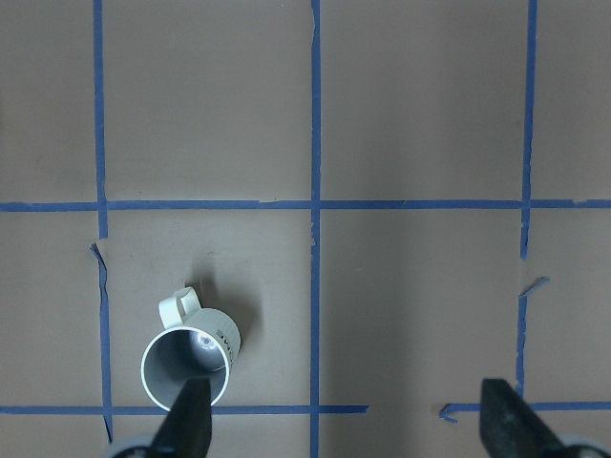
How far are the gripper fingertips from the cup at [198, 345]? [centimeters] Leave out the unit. 38.1
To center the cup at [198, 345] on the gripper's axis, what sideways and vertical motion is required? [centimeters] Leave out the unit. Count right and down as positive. -13.9, 11.1
